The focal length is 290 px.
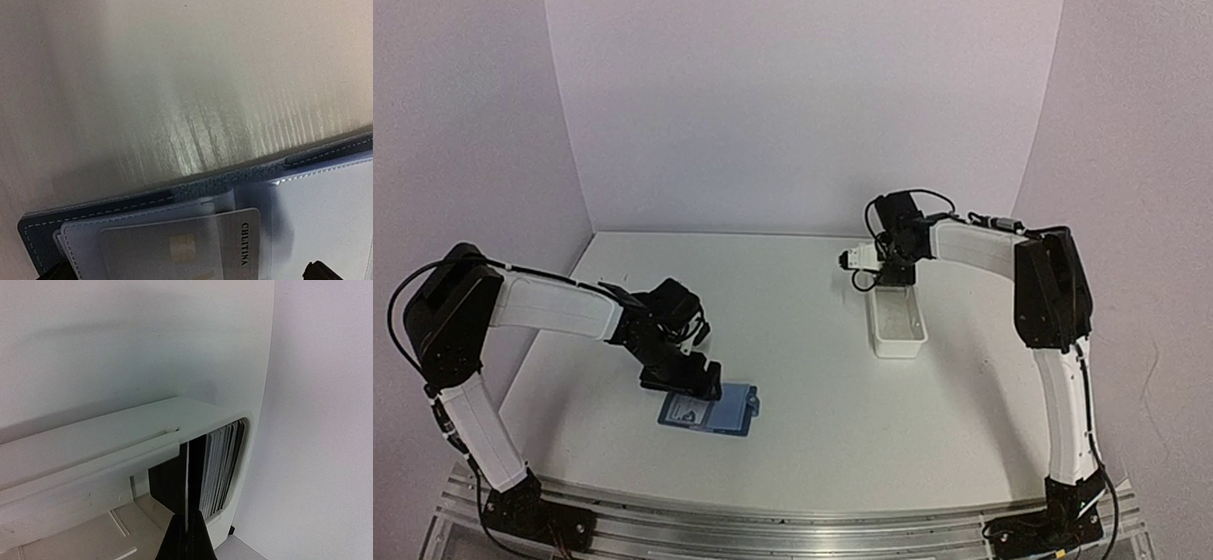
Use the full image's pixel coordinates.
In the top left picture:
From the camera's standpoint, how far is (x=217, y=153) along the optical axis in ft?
0.320

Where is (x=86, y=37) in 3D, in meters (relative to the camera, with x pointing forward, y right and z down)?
(0.082, -0.032, -0.032)

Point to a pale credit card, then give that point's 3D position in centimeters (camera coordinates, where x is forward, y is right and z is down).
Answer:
[180, 275], at (9.3, -0.2, 4.8)

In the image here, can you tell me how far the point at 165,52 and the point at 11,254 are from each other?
0.310ft

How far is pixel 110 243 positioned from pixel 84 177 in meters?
0.023

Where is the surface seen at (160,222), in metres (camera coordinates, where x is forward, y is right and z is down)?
(0.089, -0.008, 0.026)

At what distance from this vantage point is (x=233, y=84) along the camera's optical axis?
0.094m

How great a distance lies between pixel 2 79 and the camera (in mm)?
79

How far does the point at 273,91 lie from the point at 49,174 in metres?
0.082

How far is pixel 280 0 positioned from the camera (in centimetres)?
9.1

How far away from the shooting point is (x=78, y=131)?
87mm

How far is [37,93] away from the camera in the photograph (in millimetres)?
82

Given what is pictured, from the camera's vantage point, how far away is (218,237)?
0.305 ft

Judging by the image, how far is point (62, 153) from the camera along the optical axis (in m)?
0.088

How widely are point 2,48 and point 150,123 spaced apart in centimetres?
5.7
